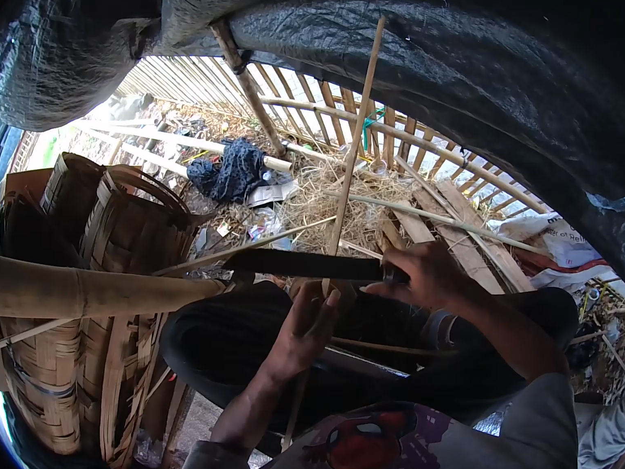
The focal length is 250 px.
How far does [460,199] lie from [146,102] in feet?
9.06

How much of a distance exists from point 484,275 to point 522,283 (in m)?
0.17

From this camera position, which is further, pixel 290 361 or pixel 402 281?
pixel 402 281

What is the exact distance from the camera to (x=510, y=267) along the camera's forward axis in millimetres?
668

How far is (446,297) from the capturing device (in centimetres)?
27.6

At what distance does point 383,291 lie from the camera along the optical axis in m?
0.30

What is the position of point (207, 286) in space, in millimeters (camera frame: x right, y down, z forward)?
(-279, 137, 615)

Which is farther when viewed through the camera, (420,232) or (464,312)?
(420,232)

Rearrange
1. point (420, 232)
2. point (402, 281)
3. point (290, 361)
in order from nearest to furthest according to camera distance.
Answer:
point (290, 361) < point (402, 281) < point (420, 232)

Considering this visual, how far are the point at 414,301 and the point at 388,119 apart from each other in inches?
29.62

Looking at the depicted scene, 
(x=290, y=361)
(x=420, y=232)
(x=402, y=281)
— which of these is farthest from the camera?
(x=420, y=232)

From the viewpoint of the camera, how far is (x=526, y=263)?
0.81 m

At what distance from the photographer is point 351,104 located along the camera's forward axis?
2.769 ft

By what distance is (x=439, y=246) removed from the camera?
291mm

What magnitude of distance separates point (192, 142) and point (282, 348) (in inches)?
68.38

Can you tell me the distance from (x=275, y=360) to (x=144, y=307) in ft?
1.04

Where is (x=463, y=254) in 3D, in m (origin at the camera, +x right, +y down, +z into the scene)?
(0.516, 0.071, 0.746)

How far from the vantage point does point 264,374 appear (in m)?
0.27

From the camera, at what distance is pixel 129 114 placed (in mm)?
1909

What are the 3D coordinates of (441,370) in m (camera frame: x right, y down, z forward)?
(0.288, 0.312, 0.453)

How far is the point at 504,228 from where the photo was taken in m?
0.84

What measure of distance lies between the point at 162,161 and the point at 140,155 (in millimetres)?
292
